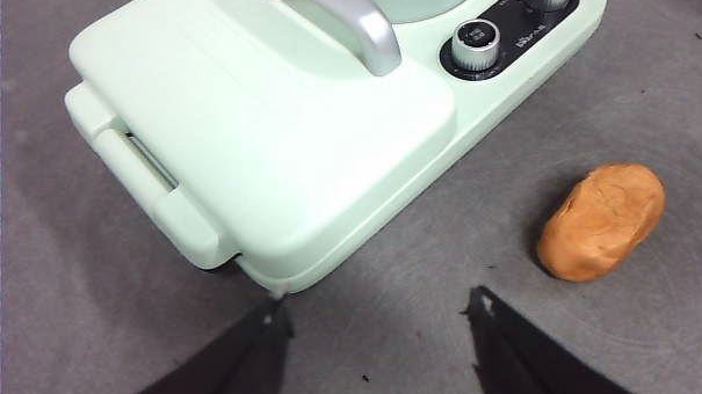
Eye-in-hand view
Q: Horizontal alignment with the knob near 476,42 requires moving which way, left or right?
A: right
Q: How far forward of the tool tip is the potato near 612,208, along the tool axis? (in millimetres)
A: 195 millimetres
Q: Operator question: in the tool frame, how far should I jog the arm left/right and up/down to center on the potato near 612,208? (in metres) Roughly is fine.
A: 0.14 metres to the right, 0.06 metres down
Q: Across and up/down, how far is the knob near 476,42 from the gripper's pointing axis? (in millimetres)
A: 66 millimetres to the right, 31 millimetres up
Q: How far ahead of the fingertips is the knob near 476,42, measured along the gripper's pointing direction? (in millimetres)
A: 275 millimetres
